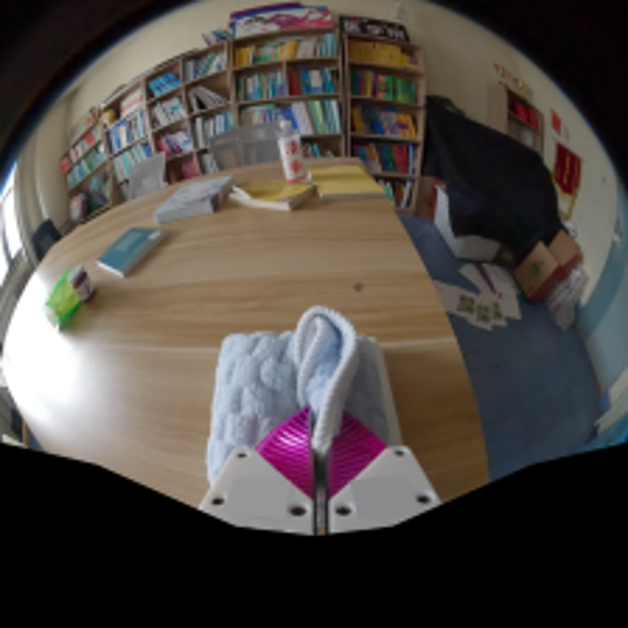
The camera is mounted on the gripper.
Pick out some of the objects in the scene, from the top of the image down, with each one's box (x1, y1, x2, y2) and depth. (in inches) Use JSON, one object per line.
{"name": "wooden bookshelf", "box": [233, 28, 345, 157], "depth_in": 61.1}
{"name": "white bottle", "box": [278, 118, 308, 182], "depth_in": 21.0}
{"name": "gray chair", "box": [207, 121, 280, 171], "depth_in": 44.4}
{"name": "gray chair", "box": [129, 151, 168, 199], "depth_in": 57.0}
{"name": "yellow book", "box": [308, 165, 387, 202], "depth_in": 24.8}
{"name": "gray book", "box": [154, 177, 233, 224], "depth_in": 22.6}
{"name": "yellow book", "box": [230, 179, 317, 210], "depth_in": 22.5}
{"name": "cardboard box", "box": [435, 185, 502, 261], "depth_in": 53.3}
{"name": "teal book", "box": [98, 227, 165, 278], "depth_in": 19.9}
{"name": "paper sheet", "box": [435, 280, 477, 320], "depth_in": 48.0}

